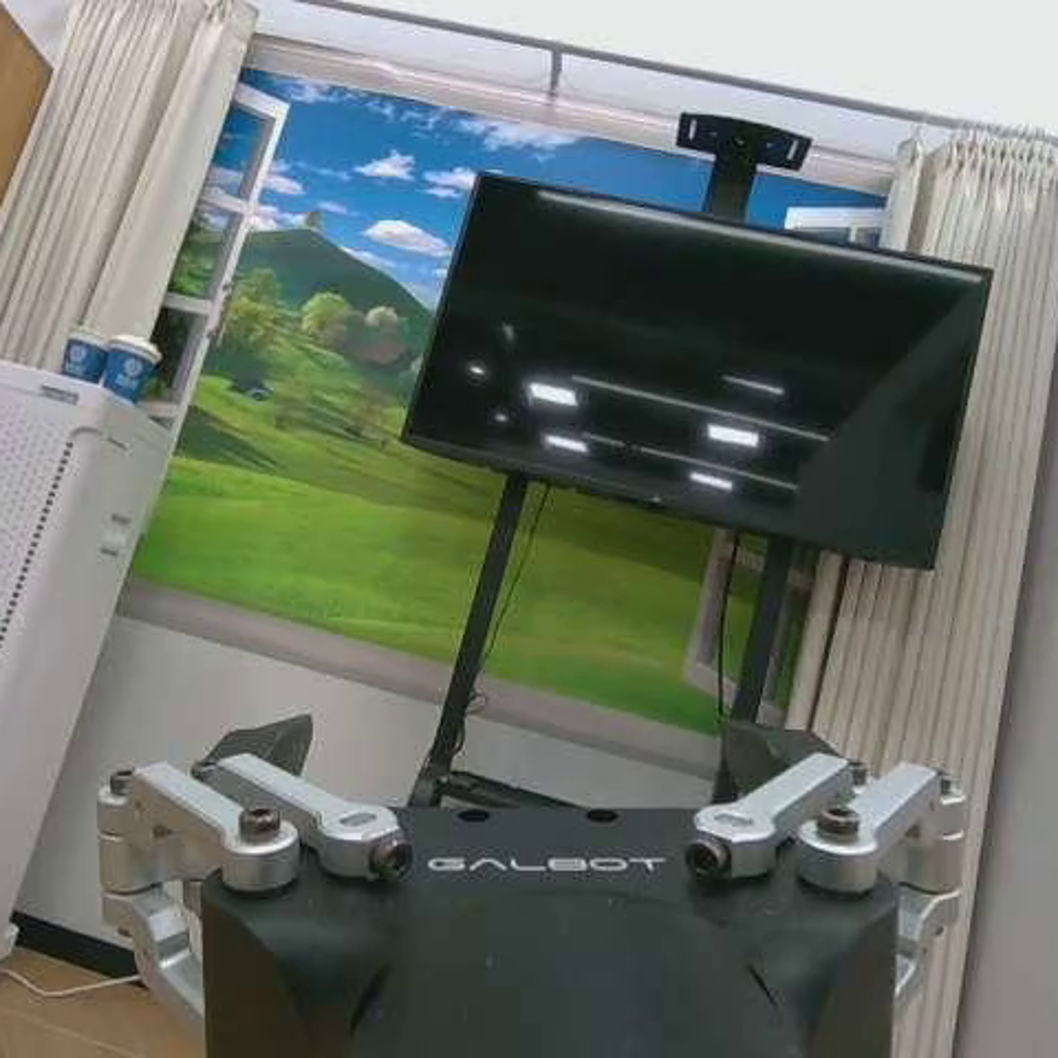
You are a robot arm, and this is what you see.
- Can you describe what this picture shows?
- A gripper marked GALBOT is in the foreground of a tilted view of a room, with a switched-off TV on a black stand in front of a wall picture of green hills, pale curtains on both sides, and two blue cups on a white unit at the left.
- Please tell me how long the TV at pixel (695,364) is. [metres]
- 0.94 m.
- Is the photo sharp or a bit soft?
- It is a bit soft, with some fine detail smeared.
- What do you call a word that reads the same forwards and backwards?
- It is called a palindrome.
- How far away does the TV at pixel (695,364) sit from the point where this was shot, in metres?
- 1.54 m.
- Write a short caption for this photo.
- A robot gripper faces a blank TV and a scenic mural of grassy hills.
